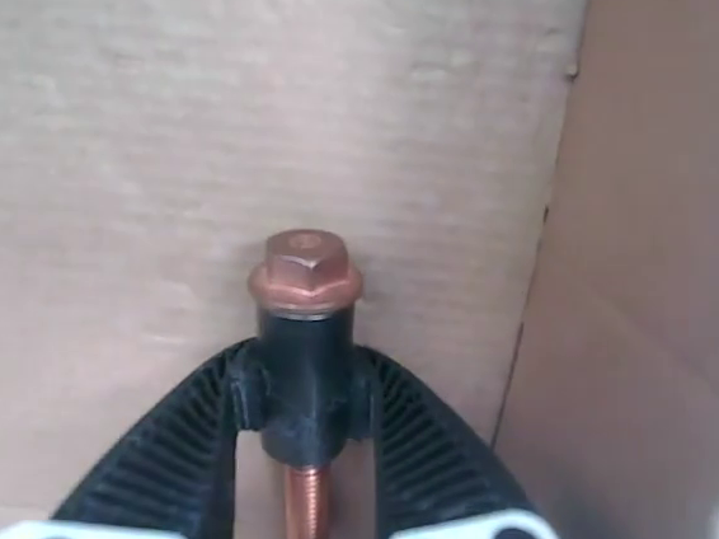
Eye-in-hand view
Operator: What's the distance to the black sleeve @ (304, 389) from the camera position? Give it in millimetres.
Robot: From the lens, the black sleeve @ (304, 389) is about 111 mm away.
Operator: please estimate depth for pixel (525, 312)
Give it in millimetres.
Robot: Pixel (525, 312) appears at a camera distance of 132 mm.
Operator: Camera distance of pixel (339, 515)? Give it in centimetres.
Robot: Along the camera's viewing axis, pixel (339, 515) is 15.4 cm out.
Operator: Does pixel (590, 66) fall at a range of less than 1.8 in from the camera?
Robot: No.
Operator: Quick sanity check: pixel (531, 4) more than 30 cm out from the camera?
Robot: No.
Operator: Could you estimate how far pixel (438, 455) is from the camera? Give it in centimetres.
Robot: Looking through the camera, pixel (438, 455) is about 9.3 cm away.
